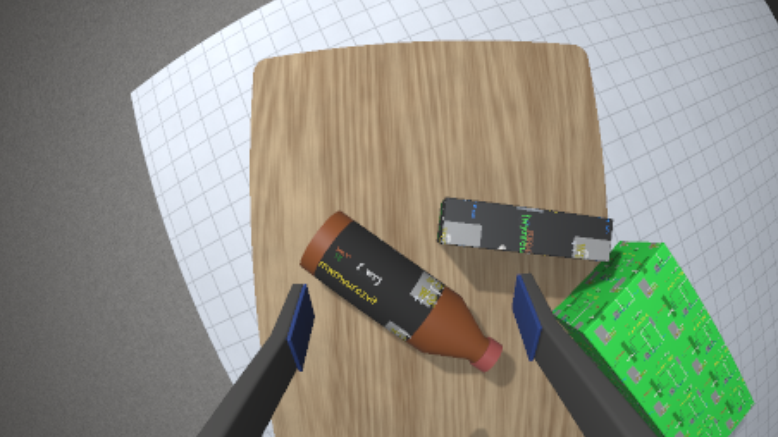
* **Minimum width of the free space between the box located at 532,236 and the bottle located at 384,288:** 26 millimetres
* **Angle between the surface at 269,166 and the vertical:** 90°
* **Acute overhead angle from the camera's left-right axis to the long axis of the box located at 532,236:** 6°
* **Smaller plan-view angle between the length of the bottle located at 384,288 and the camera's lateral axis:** 35°
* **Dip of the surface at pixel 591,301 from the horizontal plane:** 90°
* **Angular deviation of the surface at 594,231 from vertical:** 90°
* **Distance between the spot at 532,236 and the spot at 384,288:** 120 millimetres
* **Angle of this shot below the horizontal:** 85°
